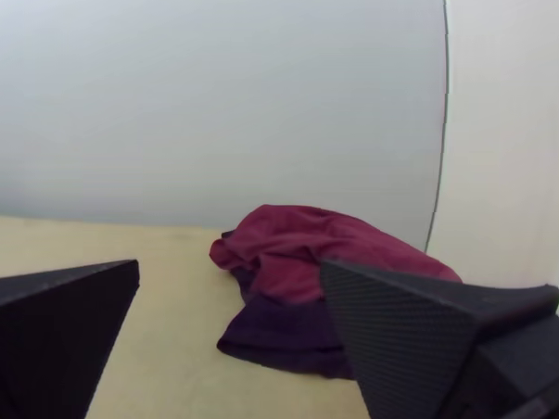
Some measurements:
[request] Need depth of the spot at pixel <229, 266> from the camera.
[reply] About 38.1 cm.
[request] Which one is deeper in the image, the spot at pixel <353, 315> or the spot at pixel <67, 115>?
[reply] The spot at pixel <67, 115>.
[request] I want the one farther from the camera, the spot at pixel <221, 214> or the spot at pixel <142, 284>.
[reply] The spot at pixel <221, 214>.
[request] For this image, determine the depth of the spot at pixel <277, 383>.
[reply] About 23.6 cm.
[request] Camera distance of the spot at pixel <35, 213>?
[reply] About 52.3 cm.
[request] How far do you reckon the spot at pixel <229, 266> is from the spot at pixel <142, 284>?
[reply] About 10.9 cm.
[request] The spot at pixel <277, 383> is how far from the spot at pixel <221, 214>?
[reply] About 42.3 cm.
